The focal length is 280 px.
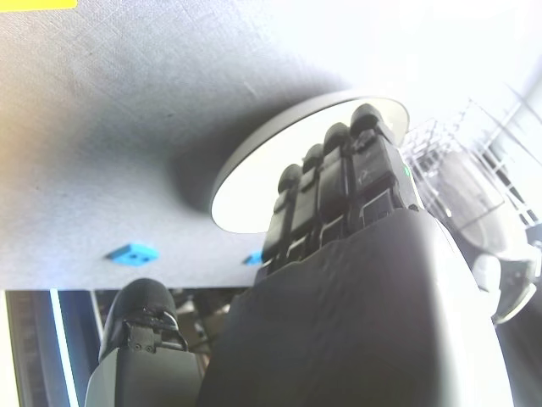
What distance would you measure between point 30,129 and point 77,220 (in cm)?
9.2

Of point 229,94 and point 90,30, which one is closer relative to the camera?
point 90,30

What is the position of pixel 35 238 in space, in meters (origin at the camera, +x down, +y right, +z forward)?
(0.016, -0.184, 0.198)

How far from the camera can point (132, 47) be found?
119 millimetres

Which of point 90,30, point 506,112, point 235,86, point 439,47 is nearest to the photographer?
point 90,30

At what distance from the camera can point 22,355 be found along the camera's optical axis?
0.386m

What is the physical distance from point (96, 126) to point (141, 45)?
2.02 inches

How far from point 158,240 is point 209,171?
0.114 meters

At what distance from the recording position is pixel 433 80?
253mm

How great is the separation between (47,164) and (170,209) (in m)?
0.103

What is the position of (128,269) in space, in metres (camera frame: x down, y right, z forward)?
(0.060, -0.182, 0.314)

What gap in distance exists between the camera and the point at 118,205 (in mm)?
209

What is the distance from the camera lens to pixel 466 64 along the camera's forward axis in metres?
0.255

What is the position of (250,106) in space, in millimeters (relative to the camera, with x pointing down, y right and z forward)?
(-71, -26, 180)

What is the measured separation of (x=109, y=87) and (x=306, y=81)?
0.114 metres

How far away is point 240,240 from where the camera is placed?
399mm

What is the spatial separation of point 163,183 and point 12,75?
4.32 inches

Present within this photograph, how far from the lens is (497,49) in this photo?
0.848 ft

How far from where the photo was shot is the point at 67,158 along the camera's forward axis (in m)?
0.152

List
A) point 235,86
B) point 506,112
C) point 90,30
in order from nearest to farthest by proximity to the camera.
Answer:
point 90,30 < point 235,86 < point 506,112

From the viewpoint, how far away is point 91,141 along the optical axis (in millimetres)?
149

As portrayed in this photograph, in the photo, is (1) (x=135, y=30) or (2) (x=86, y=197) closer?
(1) (x=135, y=30)
